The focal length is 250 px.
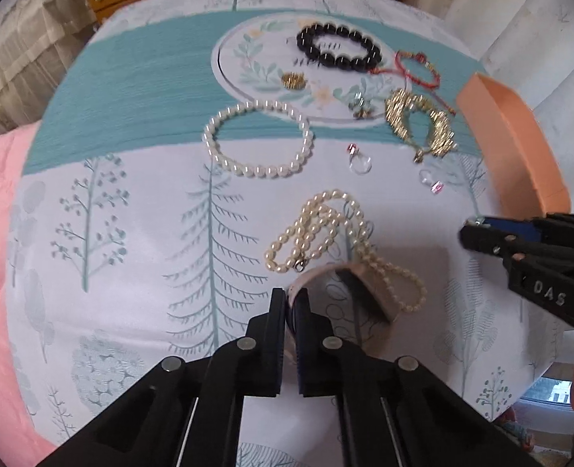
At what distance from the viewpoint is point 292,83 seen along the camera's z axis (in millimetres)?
179

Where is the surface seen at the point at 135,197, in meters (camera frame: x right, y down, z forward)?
(-0.107, -0.025, 0.148)

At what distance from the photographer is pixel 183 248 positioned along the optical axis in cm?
14.3

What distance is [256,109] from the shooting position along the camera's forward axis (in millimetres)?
172

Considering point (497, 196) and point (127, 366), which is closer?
point (127, 366)

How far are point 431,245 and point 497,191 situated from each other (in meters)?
0.119

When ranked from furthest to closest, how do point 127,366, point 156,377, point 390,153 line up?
point 390,153 > point 127,366 > point 156,377

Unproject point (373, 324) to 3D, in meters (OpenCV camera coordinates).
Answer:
(0.054, 0.058, 0.141)

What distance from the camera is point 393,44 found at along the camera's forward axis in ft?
0.721

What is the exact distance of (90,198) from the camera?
144mm

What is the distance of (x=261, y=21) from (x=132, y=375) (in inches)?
14.40

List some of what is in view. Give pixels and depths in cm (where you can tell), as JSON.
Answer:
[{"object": "loose pearl necklace", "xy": [321, 233]}, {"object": "watch", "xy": [361, 296], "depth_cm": 14.5}]

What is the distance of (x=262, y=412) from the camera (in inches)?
4.81

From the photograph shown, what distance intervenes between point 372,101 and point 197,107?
15.0 centimetres

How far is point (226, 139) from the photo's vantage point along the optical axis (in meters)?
0.163

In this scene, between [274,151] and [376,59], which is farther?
[376,59]

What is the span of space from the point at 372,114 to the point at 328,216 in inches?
4.11

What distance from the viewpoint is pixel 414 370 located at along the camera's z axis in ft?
0.203
